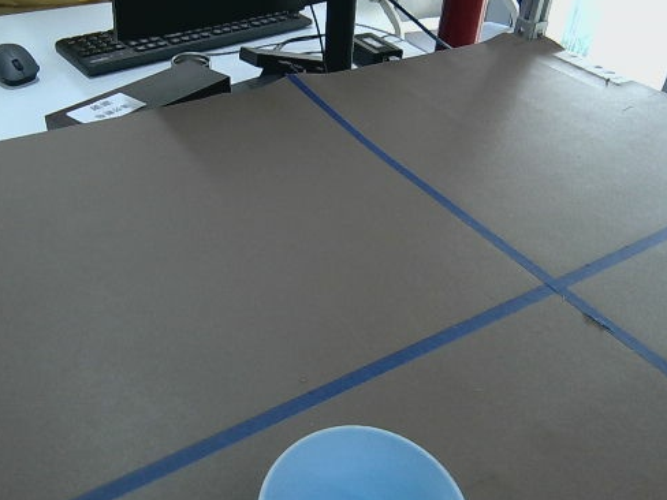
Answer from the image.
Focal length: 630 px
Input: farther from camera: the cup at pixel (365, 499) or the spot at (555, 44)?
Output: The spot at (555, 44)
